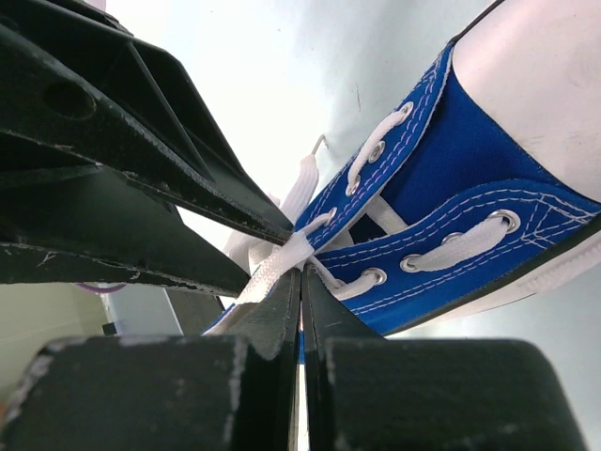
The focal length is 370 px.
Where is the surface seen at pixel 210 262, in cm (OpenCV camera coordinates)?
(-3.4, 1.3, 13.4)

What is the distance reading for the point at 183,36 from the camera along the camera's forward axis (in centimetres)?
36.3

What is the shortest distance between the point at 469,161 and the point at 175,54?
14.34 inches

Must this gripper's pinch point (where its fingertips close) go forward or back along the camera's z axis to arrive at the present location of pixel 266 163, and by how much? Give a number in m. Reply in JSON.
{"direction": "forward", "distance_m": 0.131}

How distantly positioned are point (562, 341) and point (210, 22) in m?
0.338

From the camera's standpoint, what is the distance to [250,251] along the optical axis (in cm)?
14.9

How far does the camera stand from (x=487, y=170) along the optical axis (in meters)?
0.113

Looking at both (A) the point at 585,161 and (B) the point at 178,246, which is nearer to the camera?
(A) the point at 585,161

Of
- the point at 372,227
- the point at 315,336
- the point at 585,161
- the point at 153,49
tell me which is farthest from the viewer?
the point at 372,227

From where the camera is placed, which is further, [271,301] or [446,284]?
[446,284]

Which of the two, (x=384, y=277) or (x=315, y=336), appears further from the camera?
(x=384, y=277)

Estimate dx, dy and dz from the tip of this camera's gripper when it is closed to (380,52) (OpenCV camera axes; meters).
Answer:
(0.040, -0.107, 0.038)

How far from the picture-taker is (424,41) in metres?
0.168

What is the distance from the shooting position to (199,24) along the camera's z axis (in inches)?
13.13

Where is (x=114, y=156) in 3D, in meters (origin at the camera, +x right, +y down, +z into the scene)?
(-0.047, -0.017, 0.090)

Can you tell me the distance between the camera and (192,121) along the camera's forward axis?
0.133 metres

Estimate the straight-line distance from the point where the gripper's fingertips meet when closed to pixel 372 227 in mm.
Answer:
33

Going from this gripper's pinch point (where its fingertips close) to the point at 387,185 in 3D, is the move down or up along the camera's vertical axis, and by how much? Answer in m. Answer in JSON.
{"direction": "up", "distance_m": 0.033}

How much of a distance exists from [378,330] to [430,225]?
68 mm

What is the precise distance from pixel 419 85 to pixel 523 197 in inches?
2.13

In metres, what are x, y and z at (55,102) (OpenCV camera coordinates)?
(-0.053, -0.027, 0.077)

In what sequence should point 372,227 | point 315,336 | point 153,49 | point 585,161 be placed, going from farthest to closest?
point 372,227
point 153,49
point 585,161
point 315,336

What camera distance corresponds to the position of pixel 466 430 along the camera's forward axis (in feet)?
0.097

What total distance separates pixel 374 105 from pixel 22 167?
0.157m

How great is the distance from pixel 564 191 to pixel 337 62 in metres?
0.148

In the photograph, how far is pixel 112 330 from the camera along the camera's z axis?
80.3 cm

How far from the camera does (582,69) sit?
9.3cm
